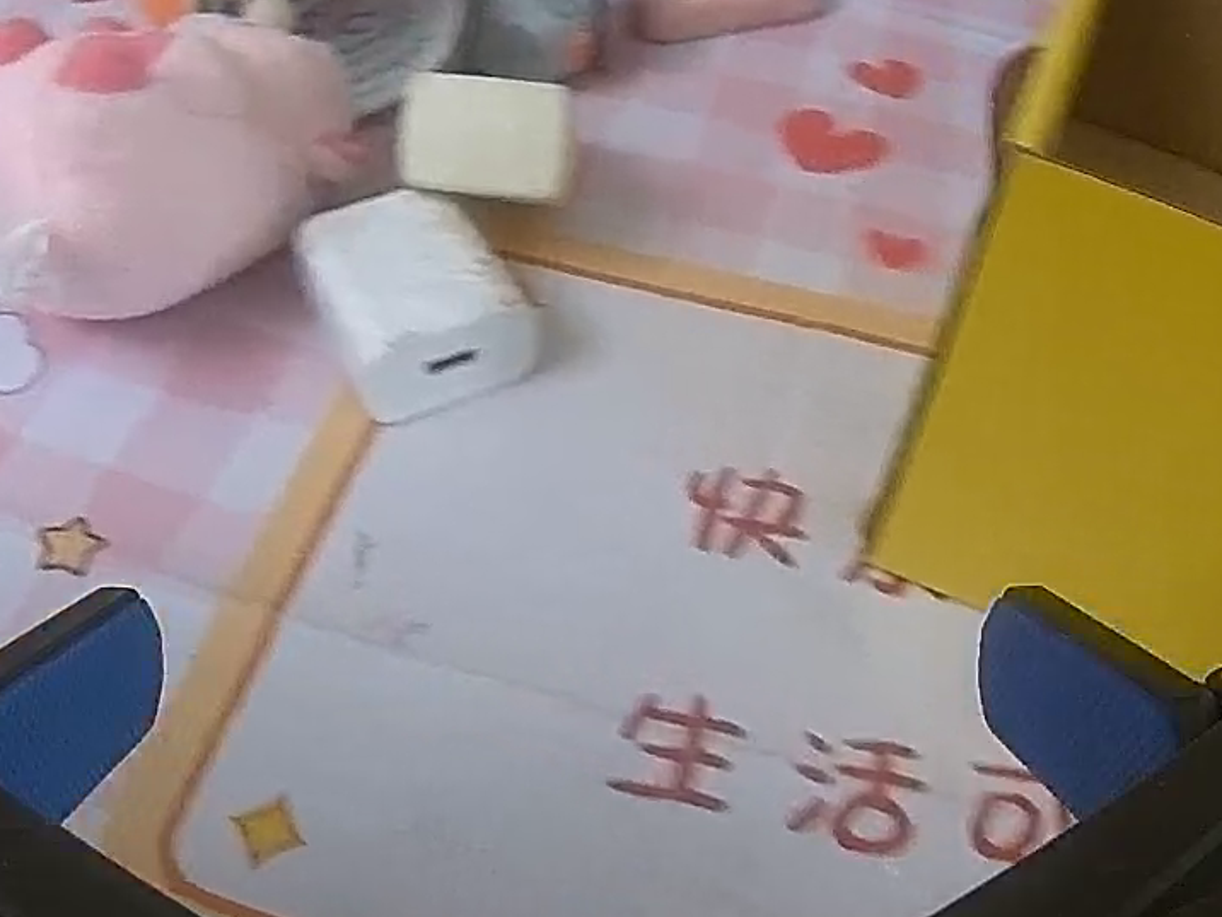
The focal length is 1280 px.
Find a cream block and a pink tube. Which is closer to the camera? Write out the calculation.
Cream block: pixel (485, 134), depth ≈ 32.3 cm
Pink tube: pixel (733, 2), depth ≈ 44.0 cm
Compare the depths: 32.3 < 44.0
Closer to the camera: cream block
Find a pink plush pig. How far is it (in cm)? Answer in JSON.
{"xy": [127, 166], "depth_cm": 28.0}
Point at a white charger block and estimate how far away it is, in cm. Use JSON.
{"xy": [418, 309], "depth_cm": 30.1}
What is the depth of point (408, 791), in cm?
24.2
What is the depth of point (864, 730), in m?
0.255
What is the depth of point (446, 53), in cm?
38.7
